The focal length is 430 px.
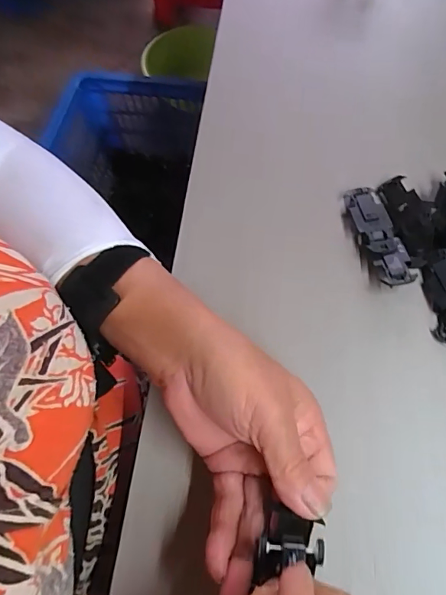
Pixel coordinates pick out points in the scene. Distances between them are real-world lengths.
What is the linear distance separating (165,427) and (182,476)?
3.0 centimetres

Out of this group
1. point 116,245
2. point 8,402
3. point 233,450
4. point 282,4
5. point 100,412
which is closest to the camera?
point 8,402

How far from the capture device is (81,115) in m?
0.94

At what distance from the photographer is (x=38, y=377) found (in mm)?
227

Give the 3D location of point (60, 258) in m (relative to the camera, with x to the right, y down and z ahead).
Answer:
(-0.097, -0.028, 0.285)

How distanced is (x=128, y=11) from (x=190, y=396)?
173.3 centimetres

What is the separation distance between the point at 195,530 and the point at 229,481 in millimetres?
43

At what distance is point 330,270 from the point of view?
33.5 cm

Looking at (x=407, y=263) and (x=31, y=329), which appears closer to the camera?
(x=31, y=329)

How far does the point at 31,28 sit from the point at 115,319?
176.8 cm

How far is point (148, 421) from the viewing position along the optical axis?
29.9 centimetres

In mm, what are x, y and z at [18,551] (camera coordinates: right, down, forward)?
(-80, 101, 208)

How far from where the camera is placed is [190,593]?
26.0 centimetres

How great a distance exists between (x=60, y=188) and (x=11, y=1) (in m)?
1.54

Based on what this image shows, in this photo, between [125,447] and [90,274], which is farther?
[125,447]

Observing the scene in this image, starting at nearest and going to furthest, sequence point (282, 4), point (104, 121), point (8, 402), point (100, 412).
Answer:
1. point (8, 402)
2. point (100, 412)
3. point (282, 4)
4. point (104, 121)

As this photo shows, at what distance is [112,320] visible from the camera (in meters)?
0.28

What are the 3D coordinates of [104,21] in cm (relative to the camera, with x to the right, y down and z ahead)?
(-43.2, -104.3, 156.7)

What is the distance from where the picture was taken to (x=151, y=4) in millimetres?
1498

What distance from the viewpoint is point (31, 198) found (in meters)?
0.29

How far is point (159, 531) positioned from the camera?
0.28 meters

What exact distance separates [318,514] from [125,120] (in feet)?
2.99

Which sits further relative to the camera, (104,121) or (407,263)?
(104,121)
